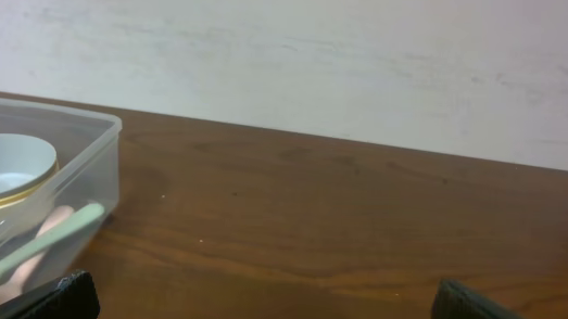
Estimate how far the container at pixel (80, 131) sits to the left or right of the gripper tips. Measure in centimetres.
left by 18 centimetres
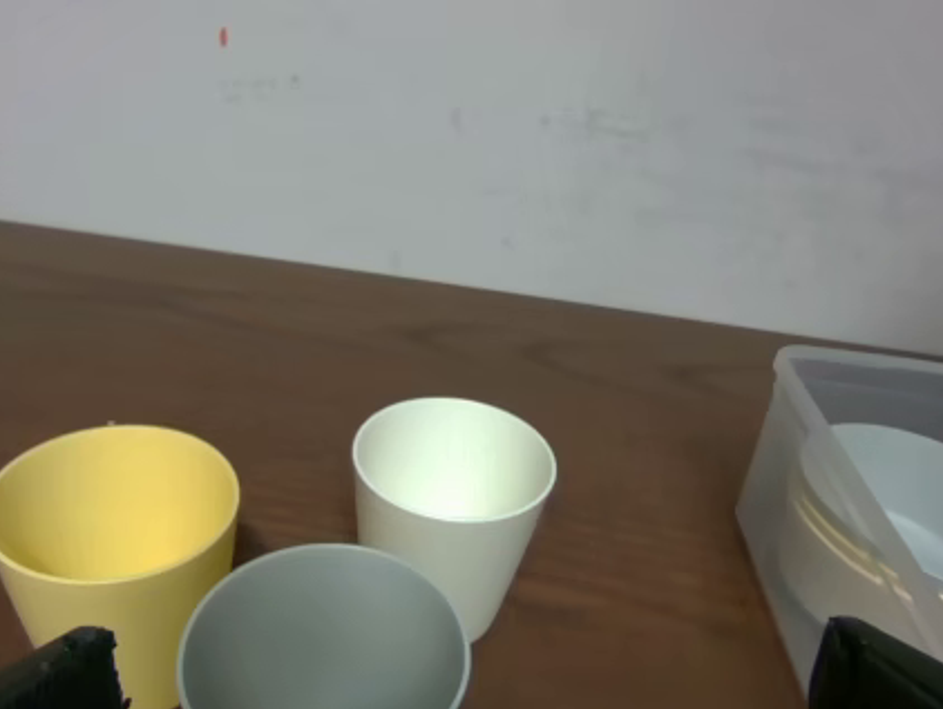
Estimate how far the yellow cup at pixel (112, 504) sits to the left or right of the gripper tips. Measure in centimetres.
left by 13 centimetres
